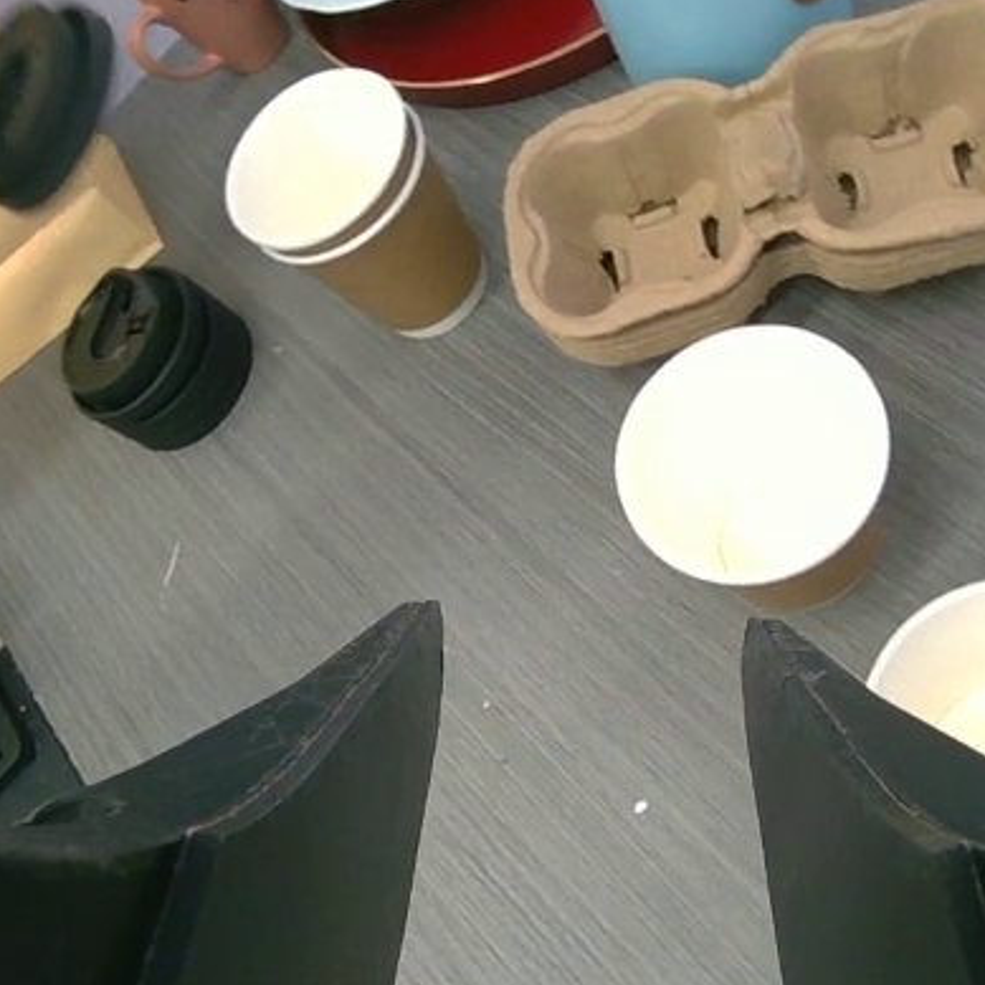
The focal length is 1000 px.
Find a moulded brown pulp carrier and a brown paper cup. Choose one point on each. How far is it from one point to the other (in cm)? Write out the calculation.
Moulded brown pulp carrier: at (897, 150), depth ≈ 40.3 cm
Brown paper cup: at (750, 454), depth ≈ 31.9 cm
Offset across the image ≈ 14.9 cm
Depth offset = 40.3 - 31.9 = 8.4 cm
Straight-line distance = √(offset across the image² + depth offset²) = √(14.9² + 8.4²) = 17.1 cm
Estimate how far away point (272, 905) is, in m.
0.075
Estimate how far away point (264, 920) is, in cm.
7.4
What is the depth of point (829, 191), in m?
0.388
